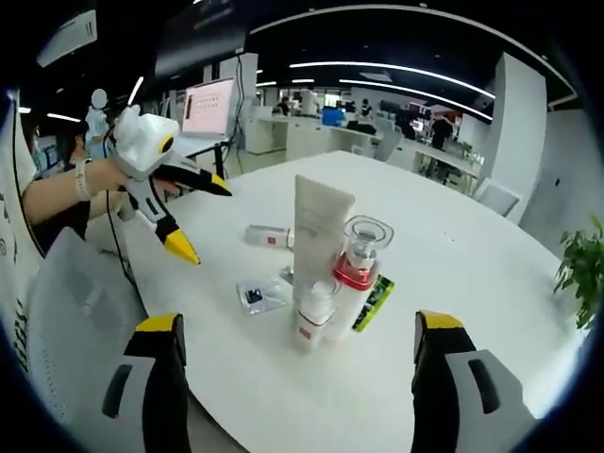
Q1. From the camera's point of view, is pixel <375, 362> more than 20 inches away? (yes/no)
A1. no

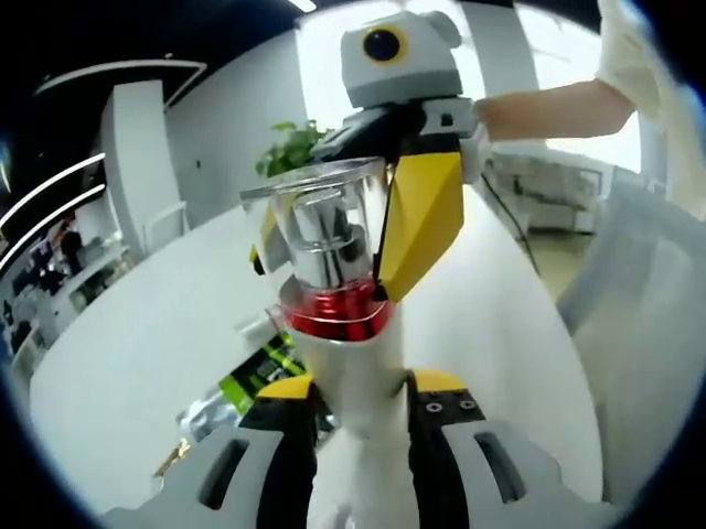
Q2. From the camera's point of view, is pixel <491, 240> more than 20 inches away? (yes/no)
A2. no

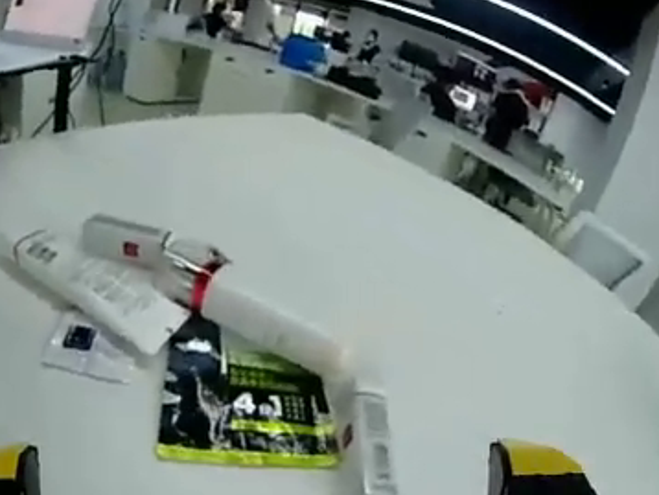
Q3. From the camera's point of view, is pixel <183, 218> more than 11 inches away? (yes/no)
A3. yes

